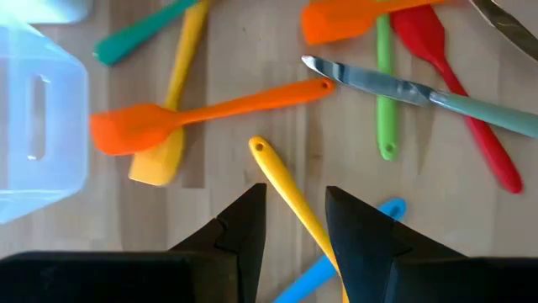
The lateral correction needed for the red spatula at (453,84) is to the right.
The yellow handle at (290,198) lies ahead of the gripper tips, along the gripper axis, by eleven centimetres.
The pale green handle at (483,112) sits twenty-two centimetres from the gripper's fingertips.
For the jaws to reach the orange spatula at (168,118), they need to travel ten centimetres left, one centimetre up and thirteen centimetres forward.
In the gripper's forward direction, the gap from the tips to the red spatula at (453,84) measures fifteen centimetres.
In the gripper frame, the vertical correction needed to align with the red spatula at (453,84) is three centimetres up.
